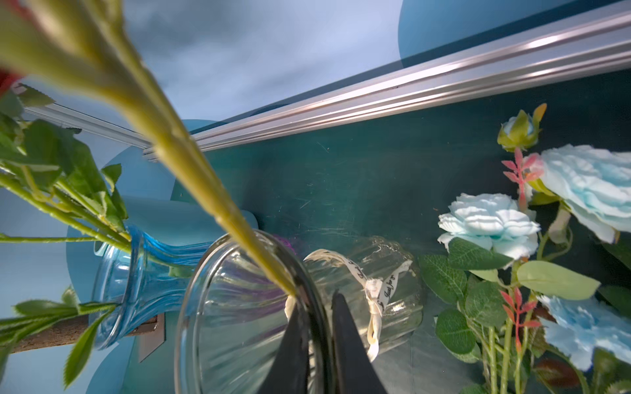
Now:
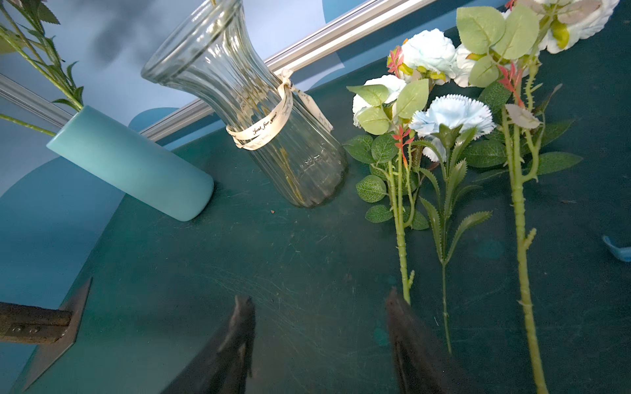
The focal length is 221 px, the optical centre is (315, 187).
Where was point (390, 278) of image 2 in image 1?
out of view
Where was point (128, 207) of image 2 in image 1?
hidden
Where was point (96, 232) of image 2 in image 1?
hidden
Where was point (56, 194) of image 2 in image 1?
hidden
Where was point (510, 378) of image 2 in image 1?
out of view
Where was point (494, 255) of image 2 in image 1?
out of view
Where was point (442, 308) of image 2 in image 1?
out of view
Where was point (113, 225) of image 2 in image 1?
hidden
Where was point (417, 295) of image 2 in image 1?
out of view
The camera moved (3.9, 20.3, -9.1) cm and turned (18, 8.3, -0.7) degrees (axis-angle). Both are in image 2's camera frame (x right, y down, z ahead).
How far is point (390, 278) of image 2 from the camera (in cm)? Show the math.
Same point in image 1: out of view, so can't triangulate
Depth ≈ 21.9 cm
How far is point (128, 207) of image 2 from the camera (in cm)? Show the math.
Same point in image 1: hidden, so can't triangulate
Depth ≈ 63.8 cm
